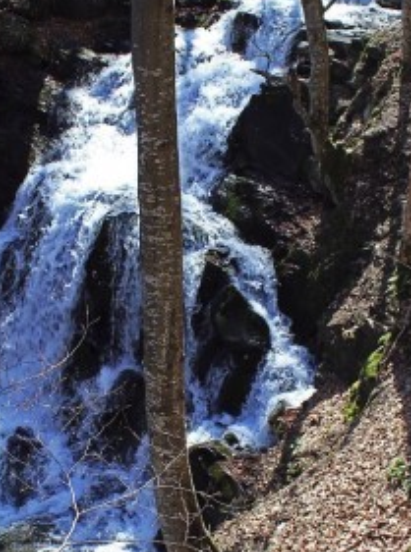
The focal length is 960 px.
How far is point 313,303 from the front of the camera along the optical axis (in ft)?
41.9

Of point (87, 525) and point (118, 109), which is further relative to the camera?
point (118, 109)

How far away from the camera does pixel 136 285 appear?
544 inches

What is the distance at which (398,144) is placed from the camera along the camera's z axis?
1238 cm

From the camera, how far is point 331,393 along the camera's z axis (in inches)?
431

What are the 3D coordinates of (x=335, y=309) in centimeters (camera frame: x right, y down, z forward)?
(160, 42, 1191)

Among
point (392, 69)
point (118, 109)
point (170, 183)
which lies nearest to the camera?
point (170, 183)

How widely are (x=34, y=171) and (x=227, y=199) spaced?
3.85m

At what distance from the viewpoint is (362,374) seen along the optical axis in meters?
9.93

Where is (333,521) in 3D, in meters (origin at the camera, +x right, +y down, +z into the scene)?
(1.04, 2.01, 7.84)

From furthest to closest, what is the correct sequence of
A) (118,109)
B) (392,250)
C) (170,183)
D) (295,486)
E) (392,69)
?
(118,109), (392,69), (392,250), (295,486), (170,183)

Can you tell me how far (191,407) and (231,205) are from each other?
3.24 meters

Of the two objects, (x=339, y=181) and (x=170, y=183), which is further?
(x=339, y=181)

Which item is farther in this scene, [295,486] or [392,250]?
[392,250]

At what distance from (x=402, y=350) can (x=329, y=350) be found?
7.02 feet

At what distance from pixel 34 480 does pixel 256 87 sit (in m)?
7.18

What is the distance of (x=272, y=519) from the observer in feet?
28.8

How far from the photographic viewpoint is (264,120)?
15078mm

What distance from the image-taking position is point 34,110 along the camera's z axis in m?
16.8

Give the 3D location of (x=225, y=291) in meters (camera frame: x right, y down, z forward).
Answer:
(0.26, 0.22, 13.03)

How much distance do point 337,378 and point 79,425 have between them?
162 inches

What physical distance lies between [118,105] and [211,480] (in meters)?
8.16

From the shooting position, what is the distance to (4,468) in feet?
42.1
